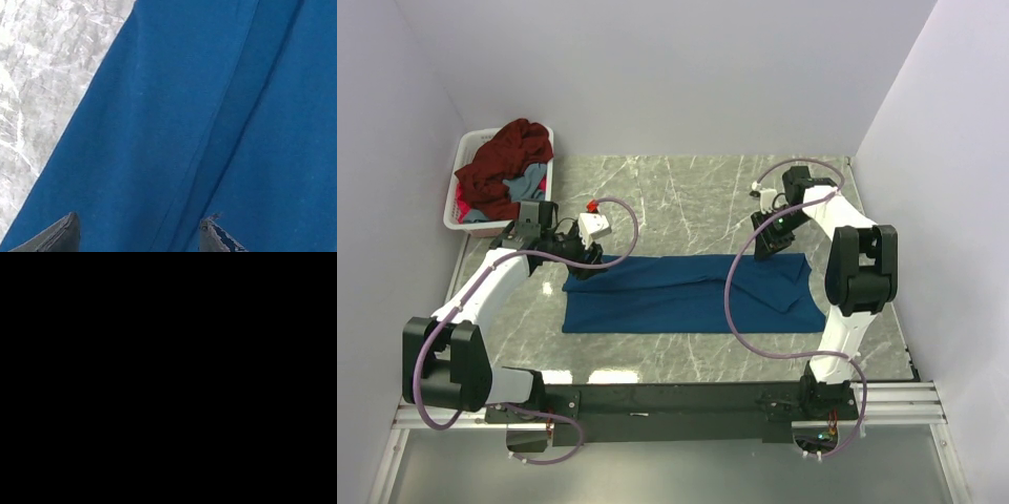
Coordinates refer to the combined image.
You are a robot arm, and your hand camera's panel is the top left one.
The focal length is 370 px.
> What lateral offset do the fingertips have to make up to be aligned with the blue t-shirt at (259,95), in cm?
right by 8.2
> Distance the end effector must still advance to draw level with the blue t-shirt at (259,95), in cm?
14.2
